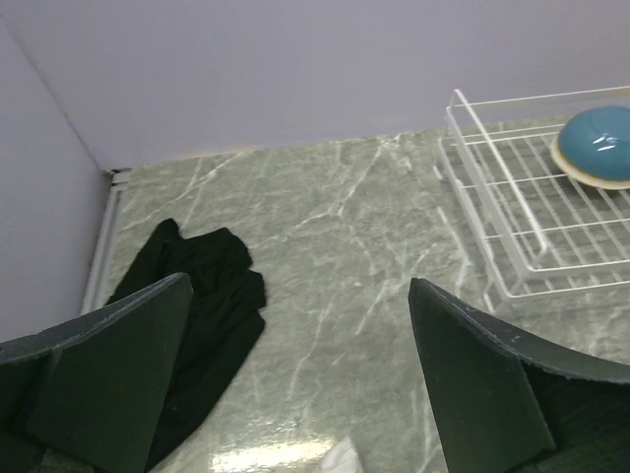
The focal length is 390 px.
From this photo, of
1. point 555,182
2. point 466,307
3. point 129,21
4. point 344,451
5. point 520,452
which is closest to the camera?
point 520,452

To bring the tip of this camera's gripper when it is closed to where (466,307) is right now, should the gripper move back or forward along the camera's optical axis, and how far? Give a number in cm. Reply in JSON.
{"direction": "back", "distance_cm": 4.0}

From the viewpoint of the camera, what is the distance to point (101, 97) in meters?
0.541

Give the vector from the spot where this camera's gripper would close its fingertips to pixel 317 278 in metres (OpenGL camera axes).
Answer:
(0.011, -0.033, -0.344)

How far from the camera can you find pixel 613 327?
0.439m

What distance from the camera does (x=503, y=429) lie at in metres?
0.076

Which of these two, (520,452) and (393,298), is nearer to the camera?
(520,452)

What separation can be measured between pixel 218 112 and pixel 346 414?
455 millimetres

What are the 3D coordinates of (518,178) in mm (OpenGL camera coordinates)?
(309, 91, -578)

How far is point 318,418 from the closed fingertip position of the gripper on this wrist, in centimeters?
30.0

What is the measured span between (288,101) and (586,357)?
56.7 cm

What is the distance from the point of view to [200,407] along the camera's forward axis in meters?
0.397

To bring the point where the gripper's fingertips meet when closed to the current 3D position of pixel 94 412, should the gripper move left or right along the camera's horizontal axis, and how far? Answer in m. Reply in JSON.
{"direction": "left", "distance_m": 0.043}

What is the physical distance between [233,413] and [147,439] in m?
0.318

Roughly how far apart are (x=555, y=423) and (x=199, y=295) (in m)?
0.433

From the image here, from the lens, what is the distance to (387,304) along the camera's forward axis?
0.468 m

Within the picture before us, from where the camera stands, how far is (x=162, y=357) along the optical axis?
0.123 metres

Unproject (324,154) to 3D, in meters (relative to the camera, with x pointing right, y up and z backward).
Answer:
(0.017, 0.138, -0.628)

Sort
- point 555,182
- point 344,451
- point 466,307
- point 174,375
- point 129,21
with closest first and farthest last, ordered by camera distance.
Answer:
point 466,307 → point 344,451 → point 174,375 → point 129,21 → point 555,182

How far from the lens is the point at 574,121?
1.688 feet

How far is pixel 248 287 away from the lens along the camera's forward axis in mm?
461

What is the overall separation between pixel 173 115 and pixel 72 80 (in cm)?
13.5

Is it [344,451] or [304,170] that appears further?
[304,170]

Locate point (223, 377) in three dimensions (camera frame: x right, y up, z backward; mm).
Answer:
(-97, -151, -417)

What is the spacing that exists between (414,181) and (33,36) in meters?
0.536

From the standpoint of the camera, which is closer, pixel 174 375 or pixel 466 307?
pixel 466 307

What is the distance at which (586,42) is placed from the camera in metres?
0.565
